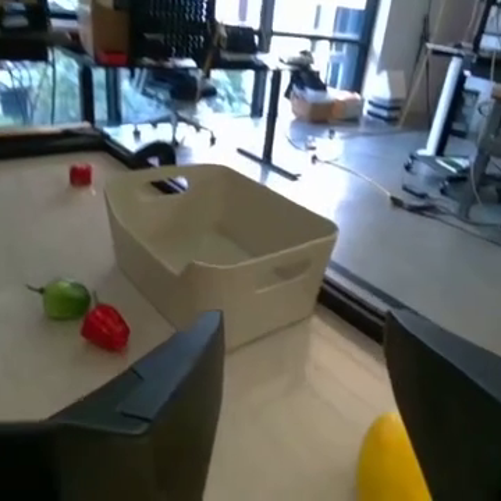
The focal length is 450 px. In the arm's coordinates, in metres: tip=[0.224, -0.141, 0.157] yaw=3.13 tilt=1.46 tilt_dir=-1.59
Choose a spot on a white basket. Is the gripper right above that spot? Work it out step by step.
White basket: at (223, 248)
Where the gripper would land: below the image
Error right in the image ≈ -0.043 m
Error up in the image ≈ 0.342 m
Image right, in the arm's axes = (cos(yaw), sin(yaw)) = (cos(3.13), sin(3.13)) = (-1.000, 0.012)
Image up, in the arm's axes = (-sin(yaw), cos(yaw)) = (-0.012, -1.000)
Move = error right × image right + error up × image up = -0.043 × (-1.000, 0.012) + 0.342 × (-0.012, -1.000) = (0.039, -0.343) m
Goal = tip + move = (0.224, -0.141) + (0.039, -0.343) = (0.263, -0.484) m
Length of the move = √(0.039² + (-0.343)²) = 0.345 m
Lined up (within 0.02 m)? 0.345 ≥ 0.02, so no
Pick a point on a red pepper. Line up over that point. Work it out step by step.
Red pepper: at (105, 329)
Where the gripper would land: below the image
Error right in the image ≈ -0.113 m
Error up in the image ≈ 0.175 m
Image right, in the arm's axes = (cos(yaw), sin(yaw)) = (cos(3.13), sin(3.13)) = (-1.000, 0.012)
Image up, in the arm's axes = (-sin(yaw), cos(yaw)) = (-0.012, -1.000)
Move = error right × image right + error up × image up = -0.113 × (-1.000, 0.012) + 0.175 × (-0.012, -1.000) = (0.111, -0.176) m
Goal = tip + move = (0.224, -0.141) + (0.111, -0.176) = (0.335, -0.317) m
Length of the move = √(0.111² + (-0.176)²) = 0.208 m
Lined up before moving (within 0.02 m)? 0.208 ≥ 0.02, so no
